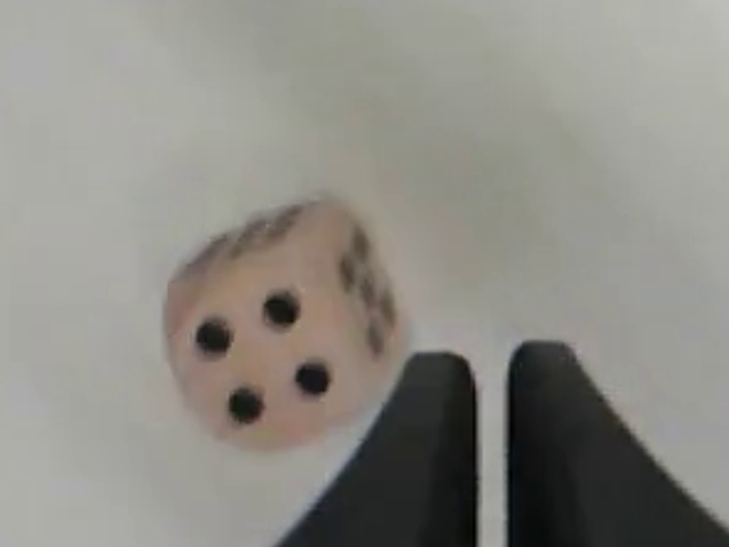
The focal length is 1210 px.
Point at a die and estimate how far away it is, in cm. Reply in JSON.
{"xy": [286, 328], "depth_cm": 18.0}
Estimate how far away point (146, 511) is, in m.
0.223
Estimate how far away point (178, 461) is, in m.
0.219
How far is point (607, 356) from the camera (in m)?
0.206
